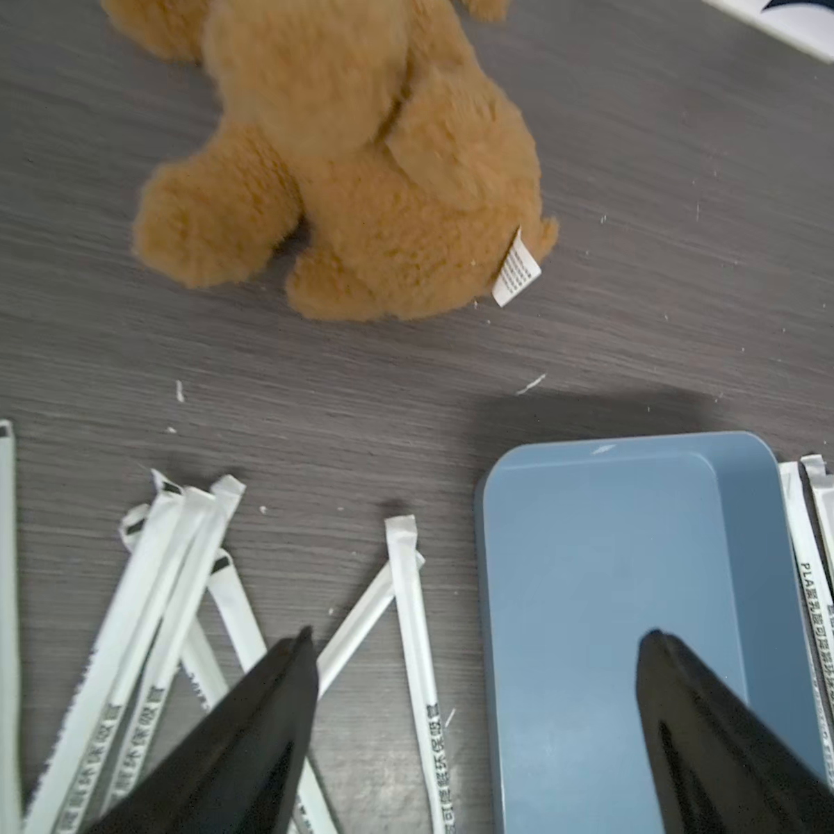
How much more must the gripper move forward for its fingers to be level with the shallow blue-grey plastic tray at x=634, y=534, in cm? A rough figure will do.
approximately 16 centimetres
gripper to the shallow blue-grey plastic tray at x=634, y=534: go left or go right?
right
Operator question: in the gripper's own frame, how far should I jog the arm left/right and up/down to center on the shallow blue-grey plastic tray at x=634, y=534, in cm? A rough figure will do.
10 centimetres right; 10 centimetres down
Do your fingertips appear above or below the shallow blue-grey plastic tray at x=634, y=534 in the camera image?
below
